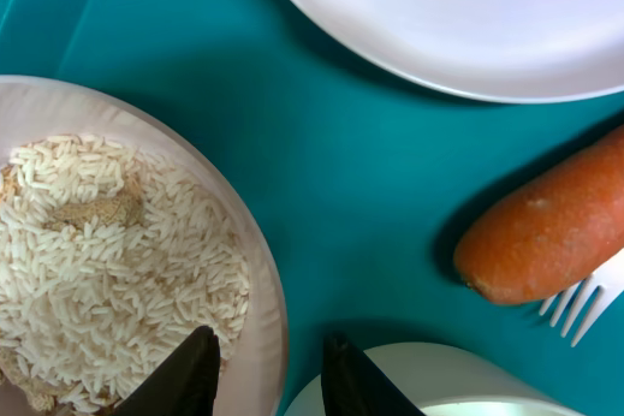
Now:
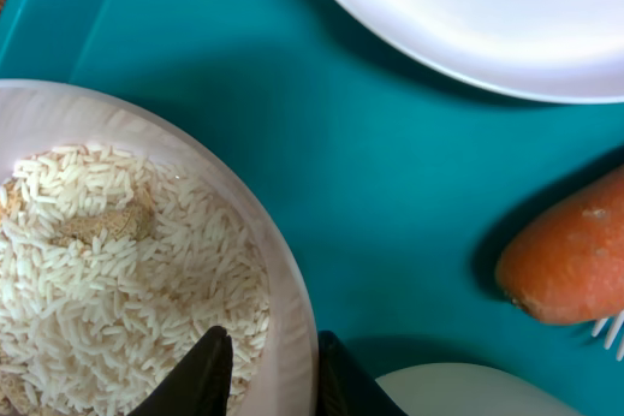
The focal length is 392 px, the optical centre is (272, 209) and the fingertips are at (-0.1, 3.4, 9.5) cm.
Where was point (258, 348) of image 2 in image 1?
[236, 330]
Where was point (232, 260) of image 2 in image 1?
[215, 247]
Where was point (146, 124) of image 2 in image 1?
[134, 119]
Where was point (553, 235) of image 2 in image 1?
[501, 223]
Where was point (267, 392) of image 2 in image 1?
[244, 372]
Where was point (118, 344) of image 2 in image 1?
[105, 323]
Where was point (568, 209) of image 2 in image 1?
[515, 200]
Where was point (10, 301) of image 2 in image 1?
[5, 280]
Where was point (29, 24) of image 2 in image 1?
[15, 25]
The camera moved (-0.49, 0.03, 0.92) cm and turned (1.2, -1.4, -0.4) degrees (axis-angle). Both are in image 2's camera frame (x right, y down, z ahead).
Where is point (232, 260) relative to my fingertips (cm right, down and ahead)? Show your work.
Same point in image 1: (215, 247)
Lens distortion: small
With the camera's turn undone = (215, 247) rotated by (-1.2, 1.4, 0.4) degrees = (224, 255)
Parallax in x = 224 - 232 = -8 px, too small to triangulate
Depth by eye: about 11.0 cm
Right of the camera = (x - centre x) * depth / focal length = (232 - 272) * 11.0 / 392 = -1.1 cm
Down from the camera = (y - centre y) * depth / focal length = (260 - 209) * 11.0 / 392 = 1.4 cm
From the fingertips = (right, down, depth) - fingertips = (-1.1, 1.4, 11.0) - (-0.1, 3.4, 9.5) = (-1.0, -2.0, 1.5) cm
Between the fingers? no
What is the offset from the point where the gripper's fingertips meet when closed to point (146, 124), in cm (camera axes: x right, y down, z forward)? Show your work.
Same point in image 1: (134, 119)
Lens distortion: small
With the camera's turn undone = (134, 119) rotated by (-1.2, 1.4, 0.4) degrees = (146, 127)
Parallax in y = 127 - 124 = 3 px, too small to triangulate
Depth by eye: about 9.7 cm
Right of the camera = (x - centre x) * depth / focal length = (146 - 272) * 9.7 / 392 = -3.1 cm
Down from the camera = (y - centre y) * depth / focal length = (124 - 209) * 9.7 / 392 = -2.1 cm
From the fingertips = (right, down, depth) - fingertips = (-3.1, -2.1, 9.7) - (-0.1, 3.4, 9.5) = (-3.0, -5.5, 0.2) cm
Between the fingers? no
